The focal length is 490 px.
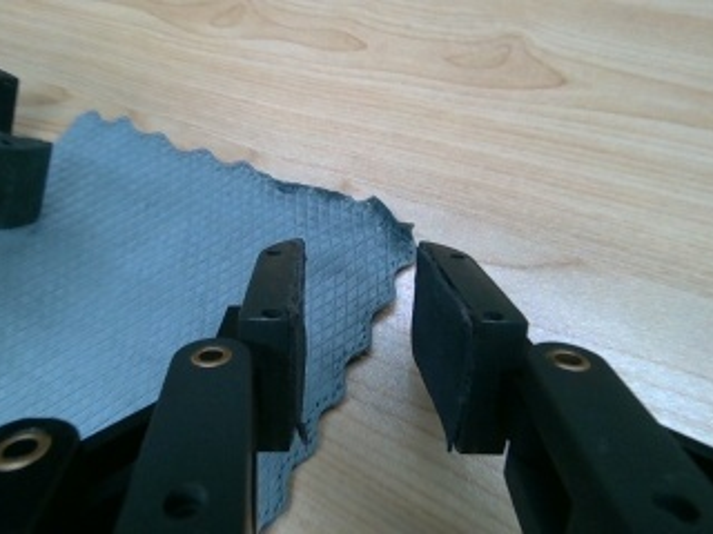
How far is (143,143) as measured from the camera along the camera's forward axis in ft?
0.495

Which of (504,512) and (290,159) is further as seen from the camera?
(290,159)

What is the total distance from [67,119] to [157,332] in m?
0.097

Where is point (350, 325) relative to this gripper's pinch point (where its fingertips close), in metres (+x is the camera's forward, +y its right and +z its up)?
(0.011, -0.002, -0.009)

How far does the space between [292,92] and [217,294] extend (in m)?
0.077

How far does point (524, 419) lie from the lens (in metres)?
0.069

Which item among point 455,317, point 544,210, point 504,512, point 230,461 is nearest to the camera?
point 230,461

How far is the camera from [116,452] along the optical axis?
63 millimetres

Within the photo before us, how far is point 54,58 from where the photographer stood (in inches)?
7.23

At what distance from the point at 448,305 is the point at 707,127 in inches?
4.56

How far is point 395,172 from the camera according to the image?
145mm

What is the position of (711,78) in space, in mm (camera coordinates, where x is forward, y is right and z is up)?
(152, 106, 56)

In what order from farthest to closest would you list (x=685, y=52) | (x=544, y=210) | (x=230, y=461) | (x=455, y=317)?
(x=685, y=52)
(x=544, y=210)
(x=455, y=317)
(x=230, y=461)

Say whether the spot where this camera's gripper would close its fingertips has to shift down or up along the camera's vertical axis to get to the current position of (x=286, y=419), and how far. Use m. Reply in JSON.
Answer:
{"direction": "down", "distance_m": 0.018}

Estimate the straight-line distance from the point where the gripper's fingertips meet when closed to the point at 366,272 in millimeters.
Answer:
18

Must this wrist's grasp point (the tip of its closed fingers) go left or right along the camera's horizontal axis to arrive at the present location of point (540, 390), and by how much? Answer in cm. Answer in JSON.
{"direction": "right", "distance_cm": 2.4}

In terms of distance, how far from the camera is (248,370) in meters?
0.068

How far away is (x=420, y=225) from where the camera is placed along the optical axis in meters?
0.137

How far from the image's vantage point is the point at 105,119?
0.166 metres

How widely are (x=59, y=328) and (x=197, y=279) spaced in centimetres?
4.1

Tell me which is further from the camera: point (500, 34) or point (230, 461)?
point (500, 34)

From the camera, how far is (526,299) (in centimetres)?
12.5

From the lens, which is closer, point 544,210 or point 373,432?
point 373,432

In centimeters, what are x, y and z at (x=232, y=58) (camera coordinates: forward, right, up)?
(17.5, -4.6, 7.7)

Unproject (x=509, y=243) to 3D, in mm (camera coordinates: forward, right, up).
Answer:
(132, 40, 6)

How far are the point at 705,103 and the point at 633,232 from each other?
5.2 cm

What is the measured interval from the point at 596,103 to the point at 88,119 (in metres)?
0.162
